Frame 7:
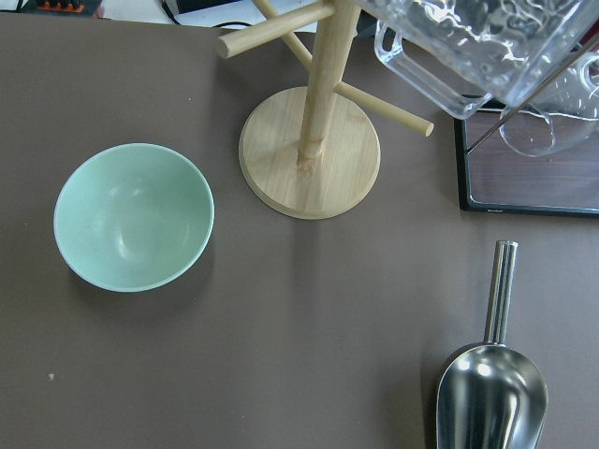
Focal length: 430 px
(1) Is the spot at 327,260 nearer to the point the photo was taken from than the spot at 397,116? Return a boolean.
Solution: false
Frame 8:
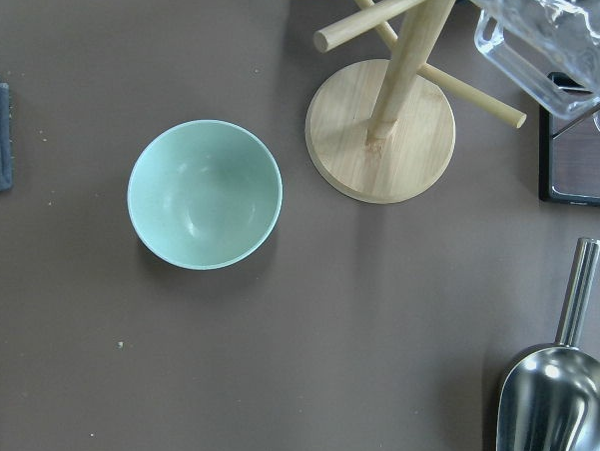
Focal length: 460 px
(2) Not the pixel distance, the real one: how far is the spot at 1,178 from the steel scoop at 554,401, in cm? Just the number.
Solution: 54.5
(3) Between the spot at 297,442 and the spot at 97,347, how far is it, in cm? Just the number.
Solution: 20.5
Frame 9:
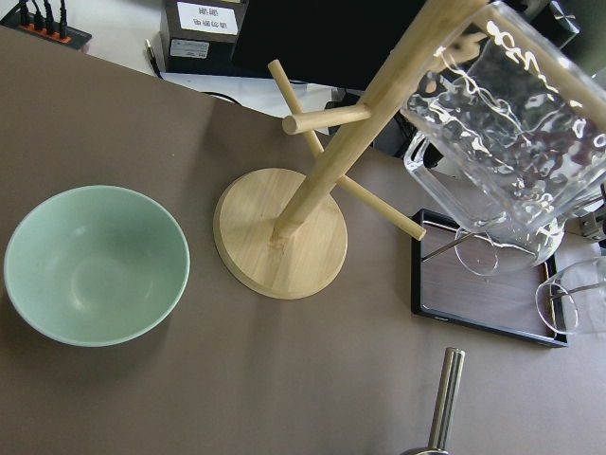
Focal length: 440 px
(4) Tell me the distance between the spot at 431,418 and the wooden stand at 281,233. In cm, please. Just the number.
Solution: 24.7
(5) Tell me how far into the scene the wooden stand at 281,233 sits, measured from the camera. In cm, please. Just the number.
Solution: 45.3
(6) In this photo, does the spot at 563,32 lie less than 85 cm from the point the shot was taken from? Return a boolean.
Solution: true
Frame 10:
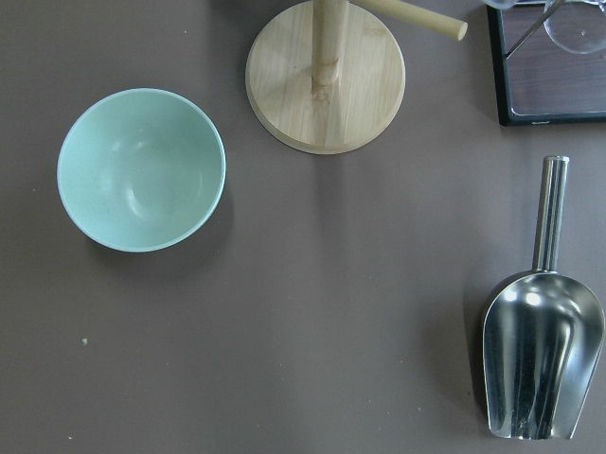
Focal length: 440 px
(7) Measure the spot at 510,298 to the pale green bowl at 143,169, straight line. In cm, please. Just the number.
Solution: 33.6
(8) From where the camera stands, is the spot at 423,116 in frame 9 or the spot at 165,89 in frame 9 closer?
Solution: spot at 423,116 in frame 9
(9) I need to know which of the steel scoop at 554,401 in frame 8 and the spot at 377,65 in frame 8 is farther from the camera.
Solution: spot at 377,65 in frame 8
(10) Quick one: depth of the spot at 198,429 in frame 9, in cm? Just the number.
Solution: 37.4
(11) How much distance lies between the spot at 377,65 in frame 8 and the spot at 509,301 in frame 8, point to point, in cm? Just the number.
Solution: 26.7
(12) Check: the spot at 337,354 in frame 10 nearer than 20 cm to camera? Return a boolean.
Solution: false
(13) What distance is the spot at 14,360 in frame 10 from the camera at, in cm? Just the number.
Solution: 38.6
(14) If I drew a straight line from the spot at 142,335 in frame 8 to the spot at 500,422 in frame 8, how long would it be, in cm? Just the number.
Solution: 33.0
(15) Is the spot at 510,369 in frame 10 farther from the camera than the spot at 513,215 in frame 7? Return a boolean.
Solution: false
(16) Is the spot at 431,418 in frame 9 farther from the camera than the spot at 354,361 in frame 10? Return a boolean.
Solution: true
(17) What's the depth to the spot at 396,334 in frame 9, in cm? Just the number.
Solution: 47.8
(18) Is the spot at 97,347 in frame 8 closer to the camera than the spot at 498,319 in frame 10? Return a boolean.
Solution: false
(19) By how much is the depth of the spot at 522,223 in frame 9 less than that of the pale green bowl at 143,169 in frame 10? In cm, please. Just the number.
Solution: 16.7
